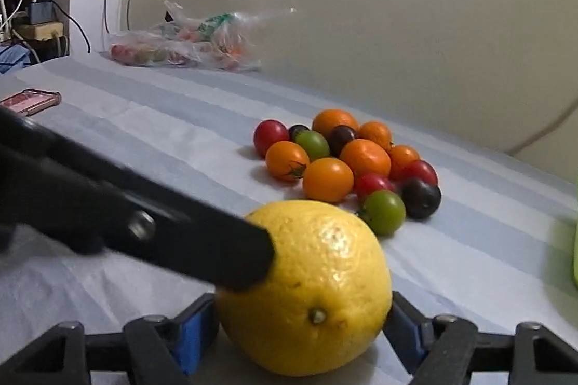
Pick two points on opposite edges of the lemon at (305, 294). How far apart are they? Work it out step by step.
True size ≈ 5.6 cm
Edge pixels: (276, 373), (338, 208)
Apparent size = √((338 − 276)² + (373 − 208)²) = 176 px
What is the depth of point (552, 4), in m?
0.368
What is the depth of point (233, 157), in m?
0.304
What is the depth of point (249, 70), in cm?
64.2
